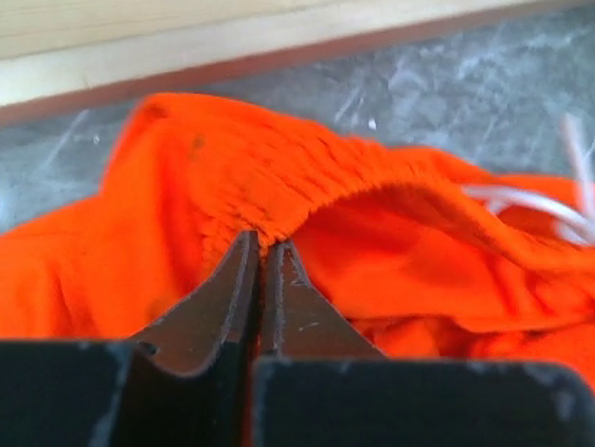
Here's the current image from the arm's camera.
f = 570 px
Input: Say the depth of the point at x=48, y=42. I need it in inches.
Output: 9.2 in or so.
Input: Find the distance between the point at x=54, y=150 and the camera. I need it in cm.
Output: Roughly 24.0 cm.
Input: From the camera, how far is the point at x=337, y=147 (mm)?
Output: The depth is 170 mm.
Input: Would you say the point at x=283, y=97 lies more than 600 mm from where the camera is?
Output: No.
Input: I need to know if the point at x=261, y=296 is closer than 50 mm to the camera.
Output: No.
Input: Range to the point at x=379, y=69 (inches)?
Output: Looks like 12.0 in.
